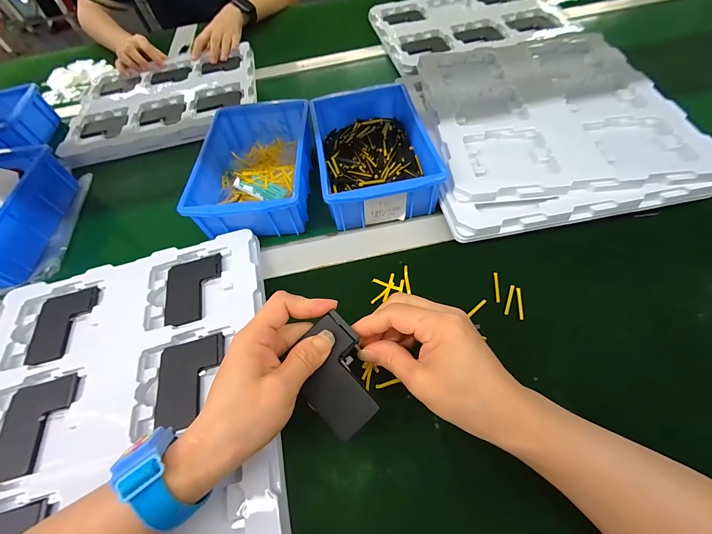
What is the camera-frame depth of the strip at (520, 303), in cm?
30.6
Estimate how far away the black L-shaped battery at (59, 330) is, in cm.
33.5
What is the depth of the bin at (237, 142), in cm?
41.5
